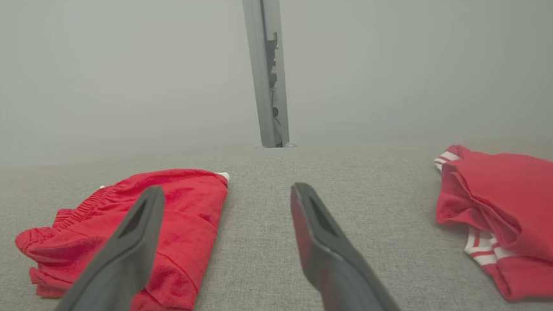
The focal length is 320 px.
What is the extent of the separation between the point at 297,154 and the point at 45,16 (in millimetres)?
694

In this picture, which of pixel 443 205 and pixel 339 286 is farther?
pixel 443 205

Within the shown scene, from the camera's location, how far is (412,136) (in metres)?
0.75

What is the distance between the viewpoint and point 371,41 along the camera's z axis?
0.69 m

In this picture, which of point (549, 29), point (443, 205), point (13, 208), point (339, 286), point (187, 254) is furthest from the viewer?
point (549, 29)

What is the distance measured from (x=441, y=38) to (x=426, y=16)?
52 millimetres

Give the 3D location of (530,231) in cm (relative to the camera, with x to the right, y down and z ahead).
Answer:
(16.8, 5.1, 23.3)

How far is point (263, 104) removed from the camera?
0.76m

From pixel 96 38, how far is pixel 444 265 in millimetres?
798

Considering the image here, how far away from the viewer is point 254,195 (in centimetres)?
37.1

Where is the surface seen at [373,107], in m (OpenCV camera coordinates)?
(0.206, -0.104, 0.739)

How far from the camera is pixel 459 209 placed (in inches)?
11.59

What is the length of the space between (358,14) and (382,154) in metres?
0.37

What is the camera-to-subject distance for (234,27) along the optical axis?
0.69m

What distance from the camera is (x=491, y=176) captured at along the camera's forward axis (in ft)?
0.98

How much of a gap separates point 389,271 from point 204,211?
0.527 ft

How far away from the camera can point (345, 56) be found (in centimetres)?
70.5

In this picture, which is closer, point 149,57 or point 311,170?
point 311,170

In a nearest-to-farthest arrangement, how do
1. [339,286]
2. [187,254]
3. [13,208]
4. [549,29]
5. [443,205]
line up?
[339,286] → [187,254] → [443,205] → [13,208] → [549,29]

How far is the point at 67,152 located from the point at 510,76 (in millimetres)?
1060

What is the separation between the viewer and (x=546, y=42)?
66.2 cm

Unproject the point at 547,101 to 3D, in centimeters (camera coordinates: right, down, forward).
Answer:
(53.1, -10.6, 70.4)

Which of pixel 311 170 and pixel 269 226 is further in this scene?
pixel 311 170
